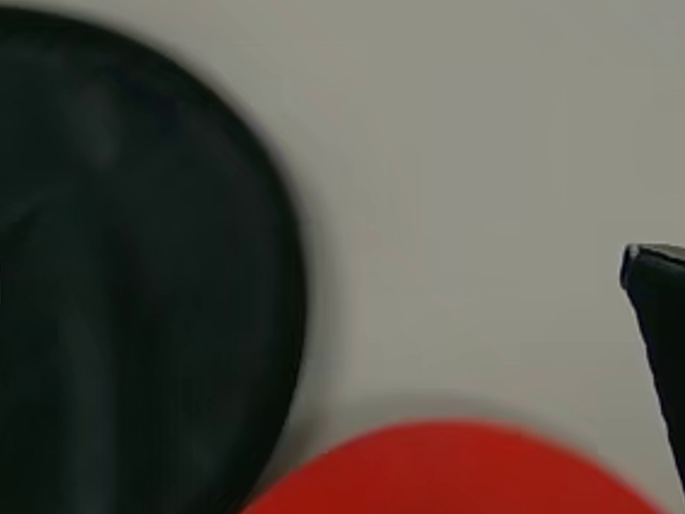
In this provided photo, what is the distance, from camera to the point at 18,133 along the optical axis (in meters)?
0.228

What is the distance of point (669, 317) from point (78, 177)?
0.163m

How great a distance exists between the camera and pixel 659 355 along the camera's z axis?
3.95 inches

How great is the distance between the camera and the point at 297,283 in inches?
9.18

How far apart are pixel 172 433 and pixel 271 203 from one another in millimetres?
64

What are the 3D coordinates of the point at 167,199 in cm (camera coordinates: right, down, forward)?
(-4.3, -1.4, 23.3)

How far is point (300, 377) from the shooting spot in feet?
0.698

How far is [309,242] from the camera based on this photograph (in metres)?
0.227

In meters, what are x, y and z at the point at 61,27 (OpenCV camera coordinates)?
(-0.074, -0.061, 0.243)

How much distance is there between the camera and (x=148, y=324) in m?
0.217

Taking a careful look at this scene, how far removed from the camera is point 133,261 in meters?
0.222

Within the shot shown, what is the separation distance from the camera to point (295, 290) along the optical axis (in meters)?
0.232

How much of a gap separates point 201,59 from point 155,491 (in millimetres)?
111

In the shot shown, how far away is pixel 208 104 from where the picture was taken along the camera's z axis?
0.250 m

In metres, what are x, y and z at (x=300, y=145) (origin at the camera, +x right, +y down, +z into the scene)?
(-0.011, -0.028, 0.239)
